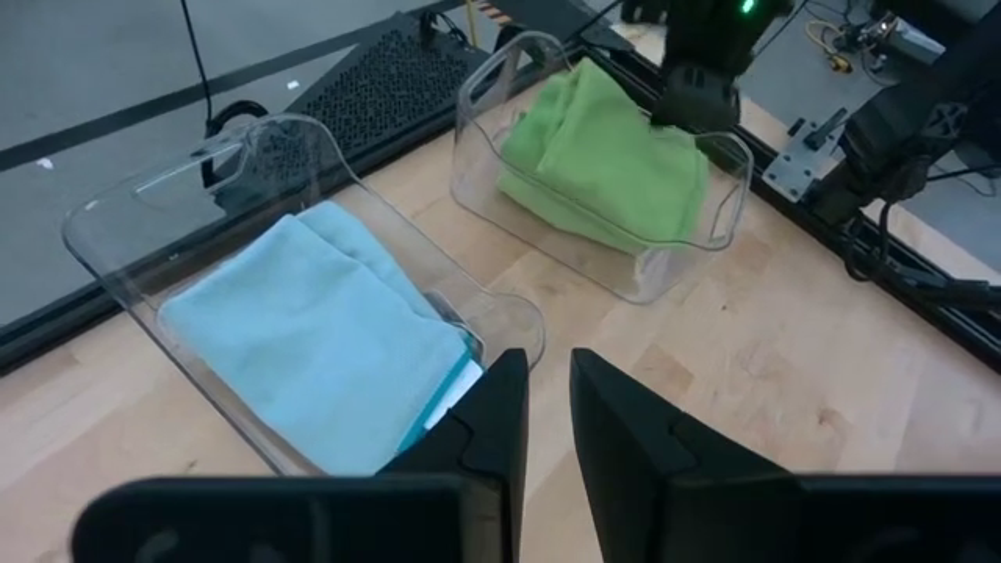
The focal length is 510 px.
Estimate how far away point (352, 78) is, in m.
0.972
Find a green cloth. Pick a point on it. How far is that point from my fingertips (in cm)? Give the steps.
Where the fingertips would meet: pixel (551, 375), depth ≈ 11.0 cm
Green cloth: pixel (606, 177), depth ≈ 44.7 cm
Forward = object depth - fingertip depth = 44.7 - 11.0 = 33.7 cm
Right of the fingertips ≈ 8.0 cm
Down from the fingertips ≈ -11.5 cm
Straight-line distance = √(forward² + right² + down²) = √(33.7² + 8.0² + (-11.5)²) = 36.5 cm
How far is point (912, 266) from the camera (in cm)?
60.0
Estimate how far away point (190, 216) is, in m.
0.363
